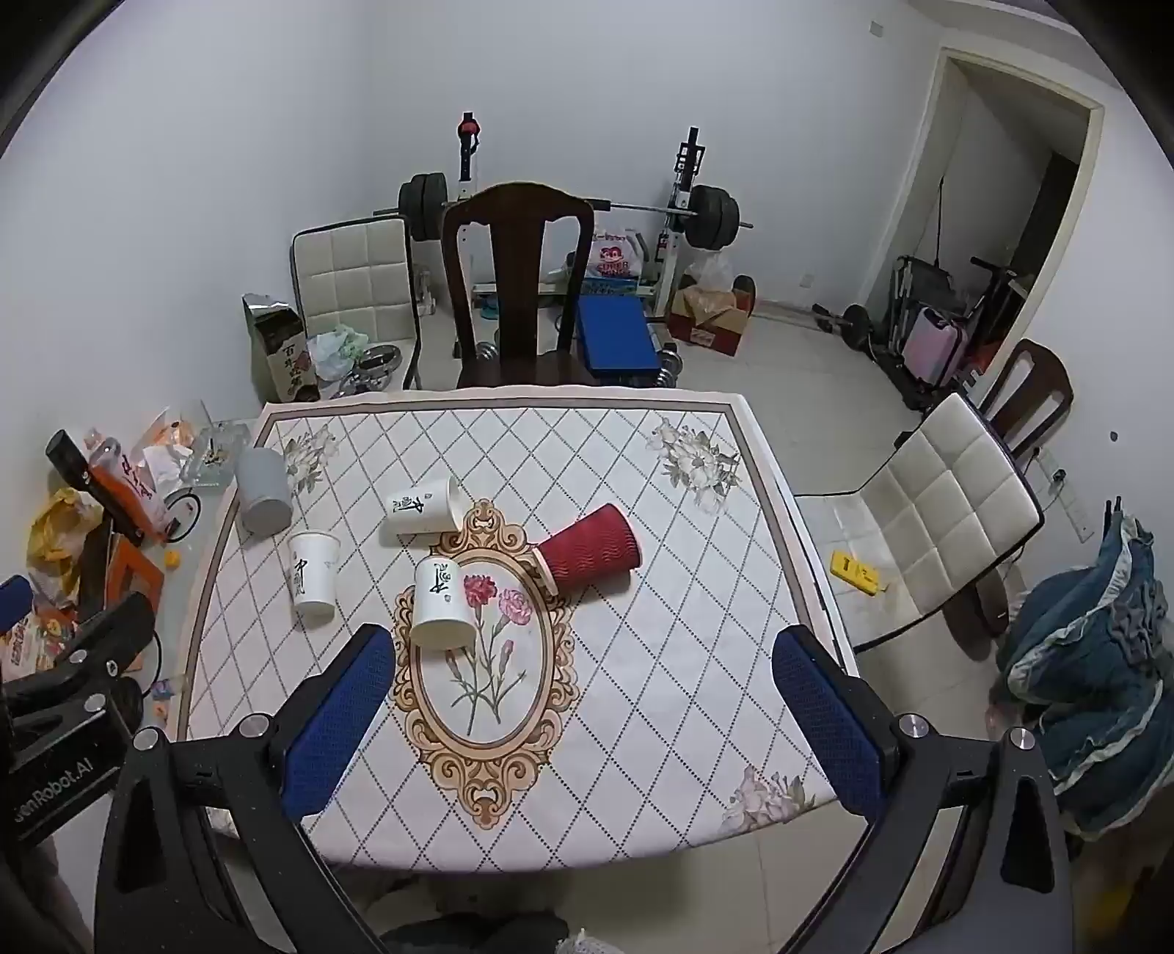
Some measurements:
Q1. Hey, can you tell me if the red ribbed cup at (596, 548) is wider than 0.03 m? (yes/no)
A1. Yes

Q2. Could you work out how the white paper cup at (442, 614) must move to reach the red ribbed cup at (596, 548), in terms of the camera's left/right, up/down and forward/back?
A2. Right 0.162 m, up 0.064 m, forward 0.066 m

